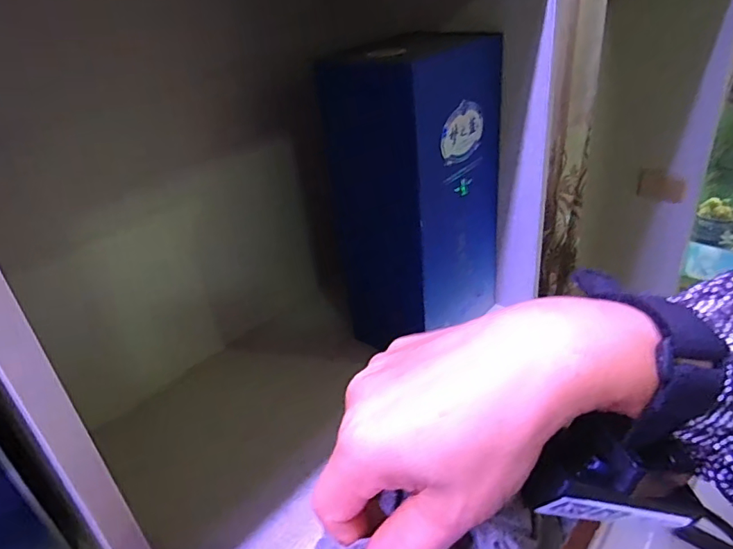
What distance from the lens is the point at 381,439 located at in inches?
7.44

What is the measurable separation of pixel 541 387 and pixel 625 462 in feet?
0.172

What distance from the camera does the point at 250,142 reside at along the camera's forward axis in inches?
24.32

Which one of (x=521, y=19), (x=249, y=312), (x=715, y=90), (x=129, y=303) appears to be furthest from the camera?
(x=715, y=90)

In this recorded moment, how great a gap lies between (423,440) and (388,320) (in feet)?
1.363

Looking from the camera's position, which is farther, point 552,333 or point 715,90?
point 715,90

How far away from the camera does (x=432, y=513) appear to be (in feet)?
0.638

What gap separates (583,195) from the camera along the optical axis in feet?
5.109

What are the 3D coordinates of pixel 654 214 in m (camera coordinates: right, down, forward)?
(0.797, -0.166, 1.429)

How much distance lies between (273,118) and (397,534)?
0.525m

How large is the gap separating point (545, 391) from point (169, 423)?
0.519 meters

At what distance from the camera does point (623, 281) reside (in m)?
1.594

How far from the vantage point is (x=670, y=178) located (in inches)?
53.11

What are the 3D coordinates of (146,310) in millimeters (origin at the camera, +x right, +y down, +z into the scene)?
(-245, 41, 577)

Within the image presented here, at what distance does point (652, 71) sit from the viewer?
126.8 cm

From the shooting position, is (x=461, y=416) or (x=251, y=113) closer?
(x=461, y=416)

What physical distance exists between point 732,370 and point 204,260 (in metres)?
0.545

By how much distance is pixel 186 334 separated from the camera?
0.612 metres

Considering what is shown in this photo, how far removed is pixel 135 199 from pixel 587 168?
4.345 ft

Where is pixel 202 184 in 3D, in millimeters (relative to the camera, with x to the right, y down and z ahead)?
(-189, -104, 597)

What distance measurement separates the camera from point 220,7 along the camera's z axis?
1.757 ft

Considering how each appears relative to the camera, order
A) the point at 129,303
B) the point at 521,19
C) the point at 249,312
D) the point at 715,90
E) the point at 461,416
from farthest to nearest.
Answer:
1. the point at 715,90
2. the point at 249,312
3. the point at 129,303
4. the point at 521,19
5. the point at 461,416
